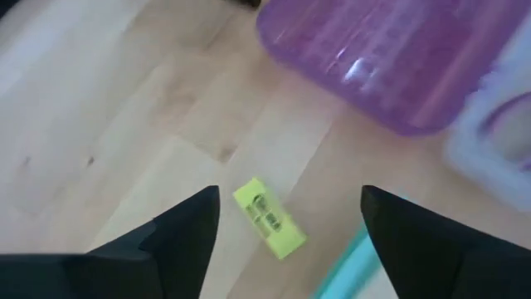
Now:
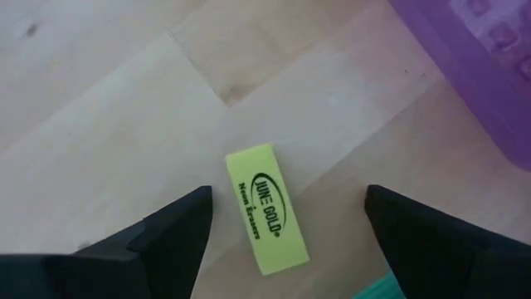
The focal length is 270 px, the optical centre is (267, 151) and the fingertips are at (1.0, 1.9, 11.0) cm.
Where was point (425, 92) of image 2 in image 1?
[336, 116]
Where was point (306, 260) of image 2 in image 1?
[303, 241]
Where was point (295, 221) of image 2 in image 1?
[286, 217]
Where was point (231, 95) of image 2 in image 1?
[224, 156]
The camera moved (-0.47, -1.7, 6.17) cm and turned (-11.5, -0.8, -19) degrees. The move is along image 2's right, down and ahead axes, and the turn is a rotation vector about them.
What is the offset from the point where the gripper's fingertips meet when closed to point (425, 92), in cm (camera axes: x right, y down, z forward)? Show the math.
Match in image 1: (336, 116)
Lens distortion: small
Without the rotation = (336, 116) rotated by (11.5, 0.8, 19) degrees = (360, 86)
Parallax in x = 360 - 425 = -65 px
Pixels from centre = 360 - 267 = 93 px
Depth = (focal length * move right - pixels from centre * move ahead) / parallax = (270 * (-0.47) - 93 * 6.17) / (-65) = (-126.9 - 573.81) / (-65) = -700.71 / (-65) = 10.8 cm
Right of the camera = (x - centre x) * depth / focal length = (425 - 267) * 10.8 / 270 = 6.3 cm
Down from the camera = (y - centre y) * depth / focal length = (92 - 151) * 10.8 / 270 = -2.4 cm
Offset = (right, down, depth) - fingertips = (6.3, -2.4, 10.8) - (1.0, 1.9, 11.0) = (5.3, -4.3, -0.2) cm
Would closing now pinch that exact spot? no
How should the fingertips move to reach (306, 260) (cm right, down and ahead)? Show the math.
Match in image 1: (303, 241)
Lens distortion: small
Without the rotation = (303, 241) rotated by (11.5, 0.8, 19) degrees = (284, 192)
Parallax in y = 192 - 260 = -68 px
Pixels from centre = 192 - 151 = 41 px
Depth = (focal length * move down - pixels from centre * move ahead) / parallax = (270 * (-1.7) - 41 * 6.17) / (-68) = (-459 - 252.97) / (-68) = -711.97 / (-68) = 10.5 cm
Right of the camera = (x - centre x) * depth / focal length = (306 - 267) * 10.5 / 270 = 1.5 cm
Down from the camera = (y - centre y) * depth / focal length = (260 - 151) * 10.5 / 270 = 4.2 cm
Offset = (right, down, depth) - fingertips = (1.5, 4.2, 10.5) - (1.0, 1.9, 11.0) = (0.5, 2.3, -0.5) cm
Would closing now pinch that exact spot? no
